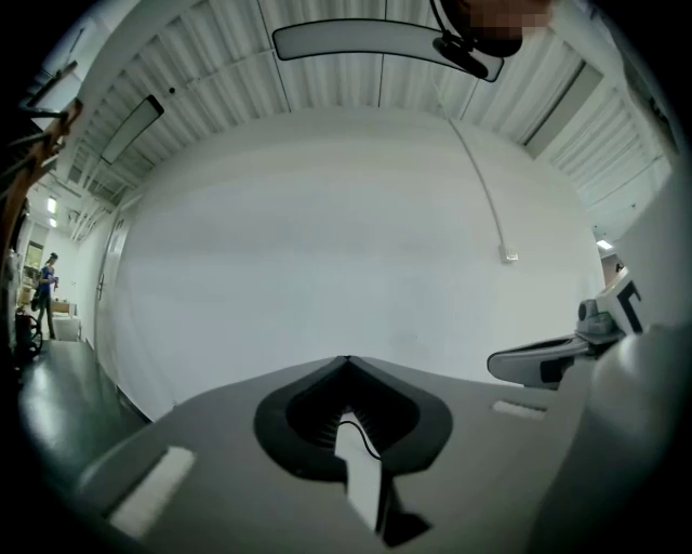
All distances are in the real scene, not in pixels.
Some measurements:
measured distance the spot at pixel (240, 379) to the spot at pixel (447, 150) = 163.5 centimetres
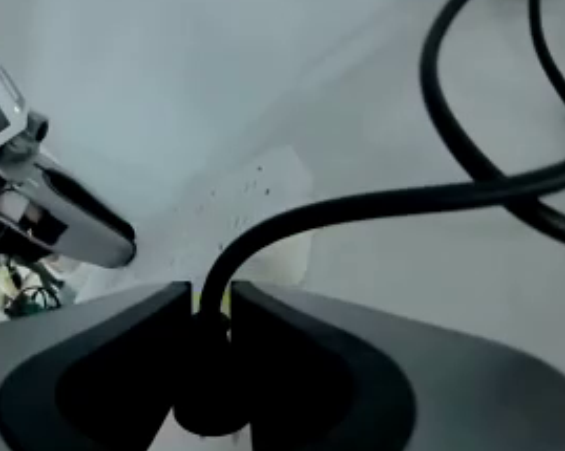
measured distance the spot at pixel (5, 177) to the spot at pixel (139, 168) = 104.8 centimetres
